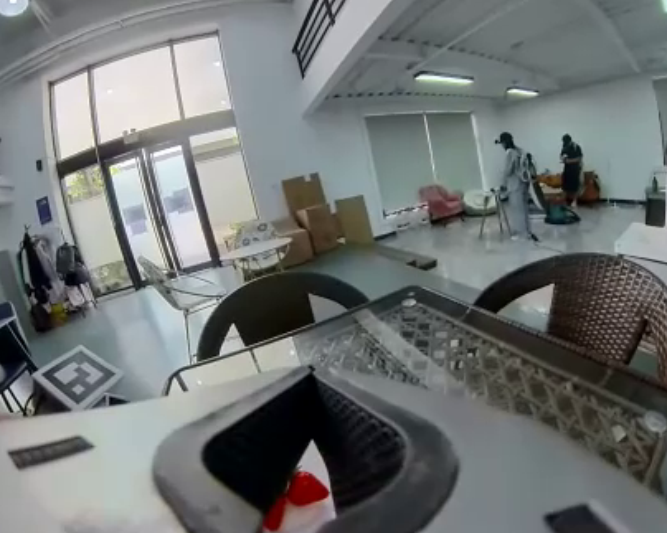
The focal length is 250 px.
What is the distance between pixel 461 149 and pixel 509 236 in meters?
2.578

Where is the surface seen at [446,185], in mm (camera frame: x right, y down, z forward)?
(2304, -1596, 4672)

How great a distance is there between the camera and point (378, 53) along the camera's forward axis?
6.922 ft

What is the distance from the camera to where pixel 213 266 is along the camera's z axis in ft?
12.734

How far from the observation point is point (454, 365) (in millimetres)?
340

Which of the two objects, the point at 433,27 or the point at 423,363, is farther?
the point at 433,27

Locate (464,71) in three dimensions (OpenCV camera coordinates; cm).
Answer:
(201.1, -283.4, 286.3)

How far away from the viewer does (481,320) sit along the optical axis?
1.329ft

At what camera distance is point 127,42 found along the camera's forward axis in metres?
2.209

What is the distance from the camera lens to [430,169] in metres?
4.489

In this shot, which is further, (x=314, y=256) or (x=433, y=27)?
(x=314, y=256)

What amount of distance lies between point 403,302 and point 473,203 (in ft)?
15.289

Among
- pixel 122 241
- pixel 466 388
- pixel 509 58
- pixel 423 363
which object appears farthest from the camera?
pixel 122 241

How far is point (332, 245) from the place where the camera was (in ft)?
11.940

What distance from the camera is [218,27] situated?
2.667 meters

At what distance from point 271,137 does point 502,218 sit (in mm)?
3836

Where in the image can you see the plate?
(302, 517)

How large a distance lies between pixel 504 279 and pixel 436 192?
4311mm
